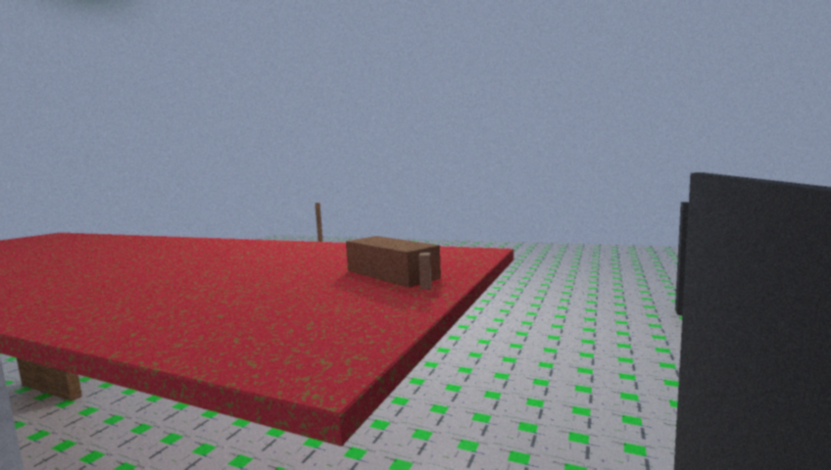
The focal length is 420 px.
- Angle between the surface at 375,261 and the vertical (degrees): 0
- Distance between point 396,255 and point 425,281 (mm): 70
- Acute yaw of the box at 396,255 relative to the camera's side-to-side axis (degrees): 48
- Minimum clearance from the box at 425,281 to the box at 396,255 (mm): 9
